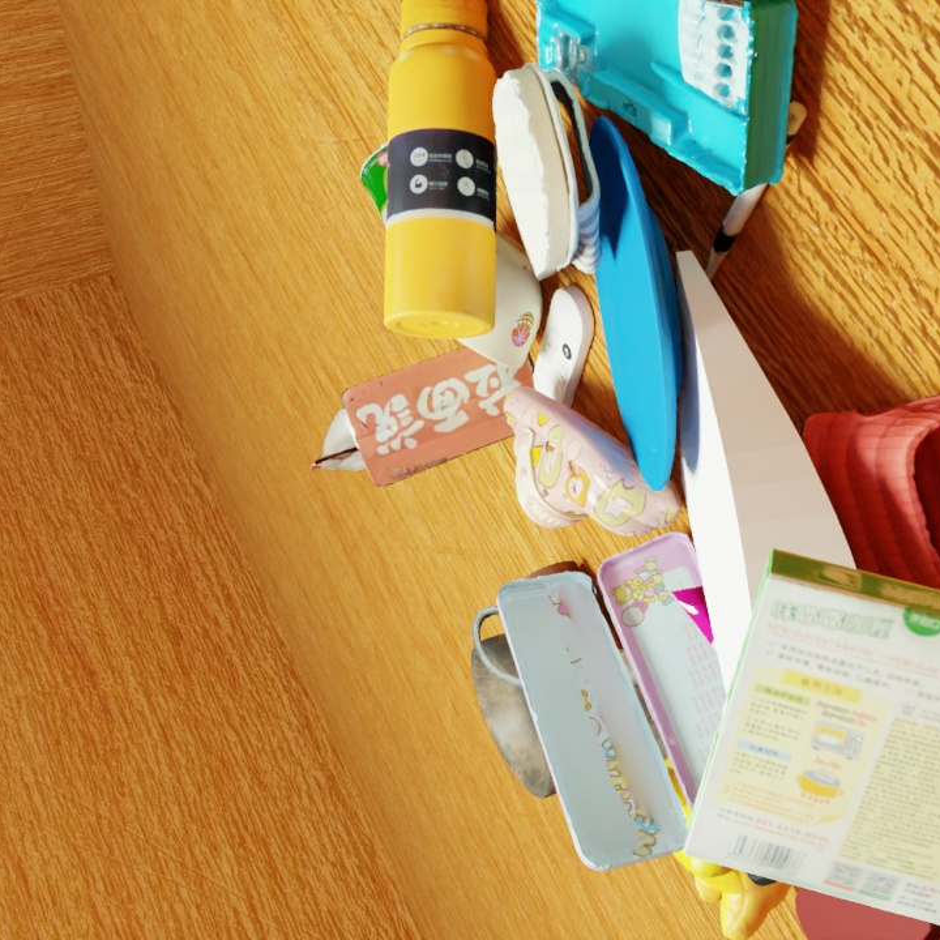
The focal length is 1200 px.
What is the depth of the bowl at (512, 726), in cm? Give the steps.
Endpoints: (488, 637), (541, 798)
Real size: about 16.5 cm
Apparent size = sqrt((541 - 488)^2 + (798 - 637)^2) = 169 px
Distance = focal length * real size / apparent size = 1200 * 16.5 / 169 = 117.2 cm
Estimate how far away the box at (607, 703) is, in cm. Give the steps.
Endpoints: (570, 570), (658, 857)
Real size: about 19.6 cm
Apparent size = sqrt((658 - 570)^2 + (857 - 570)^2) = 300 px
Distance = focal length * real size / apparent size = 1200 * 19.6 / 300 = 78.4 cm
